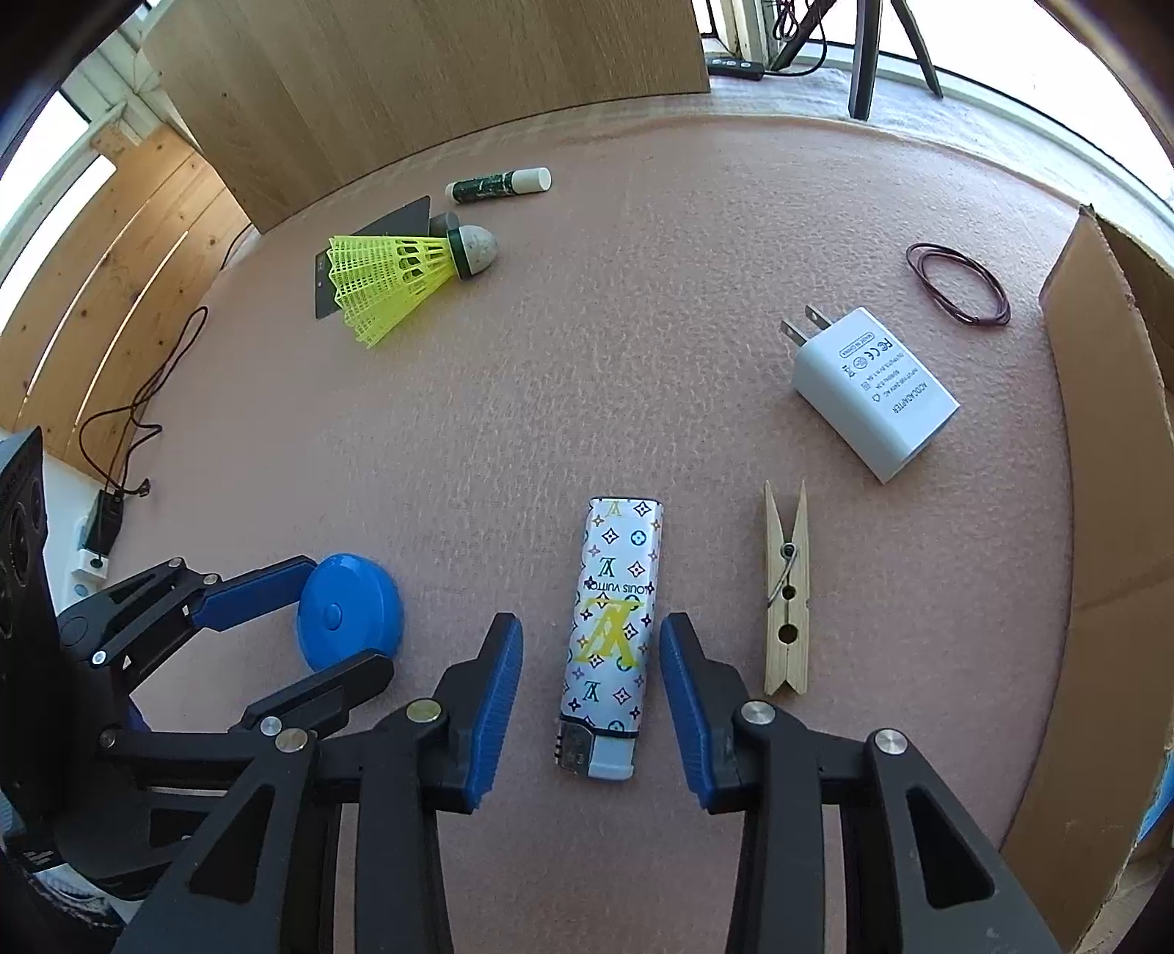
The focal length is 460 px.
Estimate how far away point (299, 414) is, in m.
0.212
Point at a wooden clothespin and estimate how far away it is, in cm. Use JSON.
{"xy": [786, 588], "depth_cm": 11.2}
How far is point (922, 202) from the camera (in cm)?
14.9
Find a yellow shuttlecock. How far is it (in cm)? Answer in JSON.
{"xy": [400, 276], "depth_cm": 17.8}
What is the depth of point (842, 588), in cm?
11.7
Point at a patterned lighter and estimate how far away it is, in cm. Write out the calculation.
Pixel: (615, 632)
Edges: (571, 633), (650, 642)
Span in pixels = sqrt((650 - 571)^2 + (642 - 633)^2) = 80 px
True span: about 2.2 cm
Distance from the camera = focal length * true span / span in pixels = 460 * 2.2 / 80 = 12.7 cm
